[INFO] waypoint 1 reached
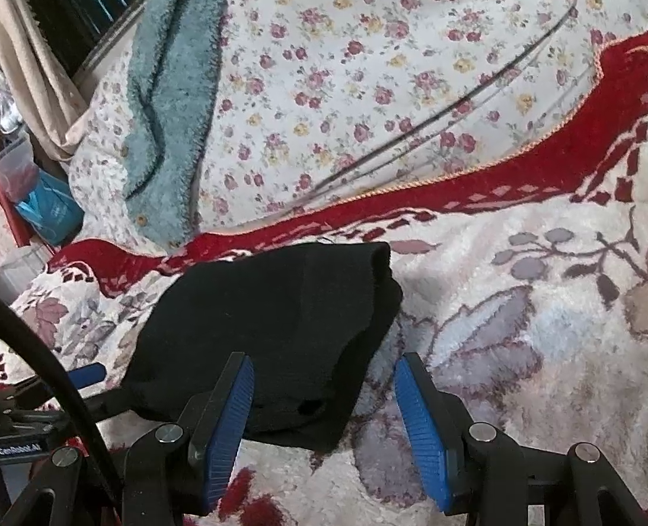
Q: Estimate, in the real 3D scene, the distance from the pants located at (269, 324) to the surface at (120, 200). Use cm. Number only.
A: 78.6
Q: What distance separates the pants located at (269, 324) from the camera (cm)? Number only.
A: 22.9
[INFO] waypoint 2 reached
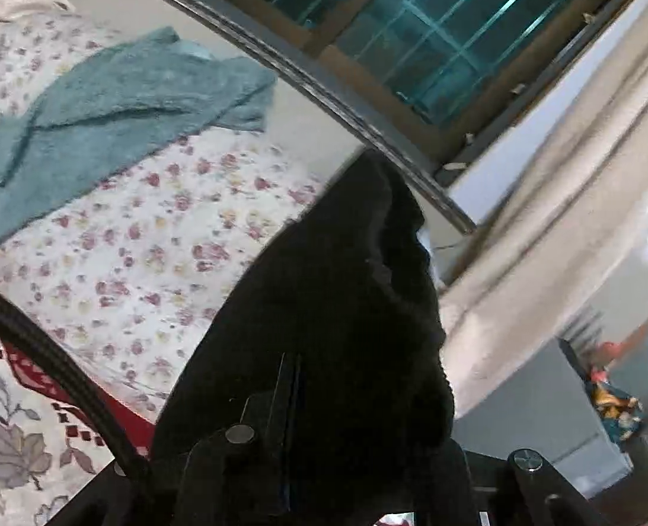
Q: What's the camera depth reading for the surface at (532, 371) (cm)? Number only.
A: 93.5
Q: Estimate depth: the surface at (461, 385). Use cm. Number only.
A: 84.8
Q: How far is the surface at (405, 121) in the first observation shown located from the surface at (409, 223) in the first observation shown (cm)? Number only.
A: 17.2
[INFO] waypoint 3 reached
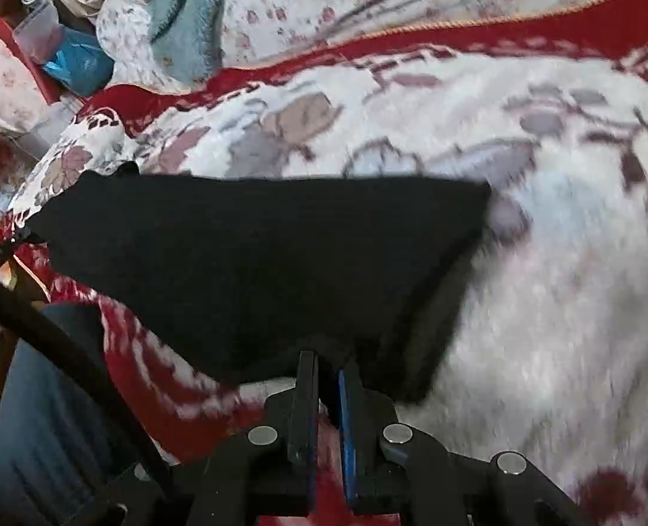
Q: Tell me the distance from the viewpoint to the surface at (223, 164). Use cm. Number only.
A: 31.8
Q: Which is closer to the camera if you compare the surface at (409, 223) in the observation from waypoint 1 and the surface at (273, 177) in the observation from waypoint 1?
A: surface at (409, 223) in the observation from waypoint 1
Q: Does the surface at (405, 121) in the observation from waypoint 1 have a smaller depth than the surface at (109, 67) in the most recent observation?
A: Yes.
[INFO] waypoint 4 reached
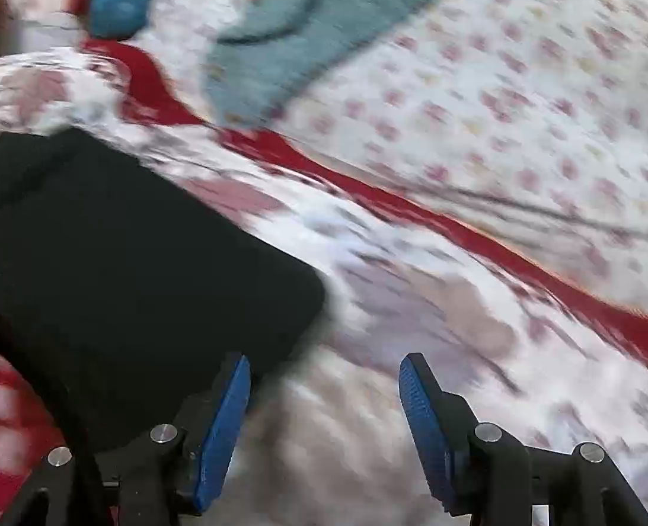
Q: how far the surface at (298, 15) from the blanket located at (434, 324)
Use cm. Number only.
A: 55.6
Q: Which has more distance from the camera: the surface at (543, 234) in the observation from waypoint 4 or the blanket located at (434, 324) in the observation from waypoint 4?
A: surface at (543, 234) in the observation from waypoint 4
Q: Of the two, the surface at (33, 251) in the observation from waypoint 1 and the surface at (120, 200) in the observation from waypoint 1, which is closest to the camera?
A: surface at (120, 200) in the observation from waypoint 1
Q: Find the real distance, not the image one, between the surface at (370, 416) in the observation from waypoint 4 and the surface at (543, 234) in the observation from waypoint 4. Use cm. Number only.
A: 36.3
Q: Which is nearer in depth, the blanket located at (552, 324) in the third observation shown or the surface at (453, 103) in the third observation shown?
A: blanket located at (552, 324) in the third observation shown
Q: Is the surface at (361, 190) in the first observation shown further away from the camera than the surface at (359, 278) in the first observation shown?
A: Yes.
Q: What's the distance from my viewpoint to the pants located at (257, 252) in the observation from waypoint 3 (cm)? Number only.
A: 16.6
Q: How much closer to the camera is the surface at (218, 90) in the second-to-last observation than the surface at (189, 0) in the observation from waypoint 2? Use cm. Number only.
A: 12.5
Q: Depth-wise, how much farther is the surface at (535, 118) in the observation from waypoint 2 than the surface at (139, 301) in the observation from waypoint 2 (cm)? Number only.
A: 14.5
